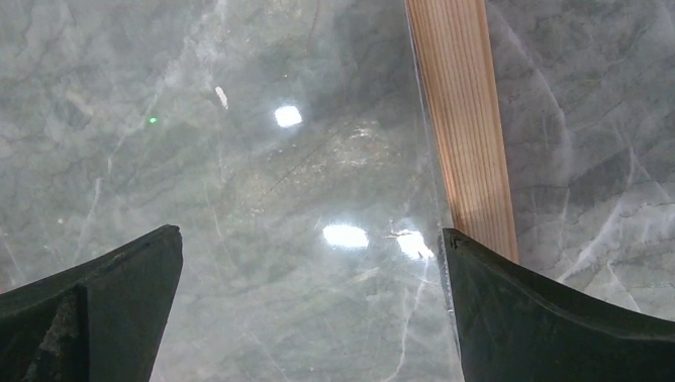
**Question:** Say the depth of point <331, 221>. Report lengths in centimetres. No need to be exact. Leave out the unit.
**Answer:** 18

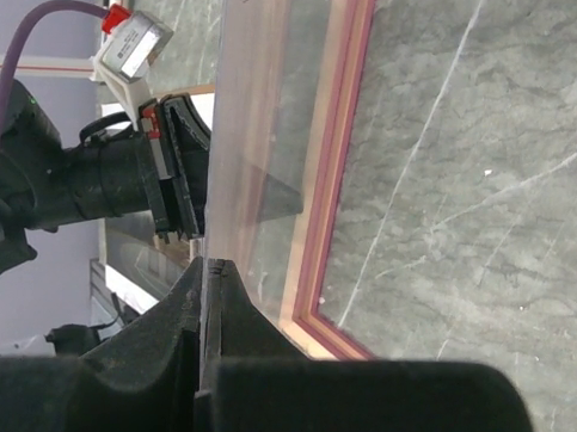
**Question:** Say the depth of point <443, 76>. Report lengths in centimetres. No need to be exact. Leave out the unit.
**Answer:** 31

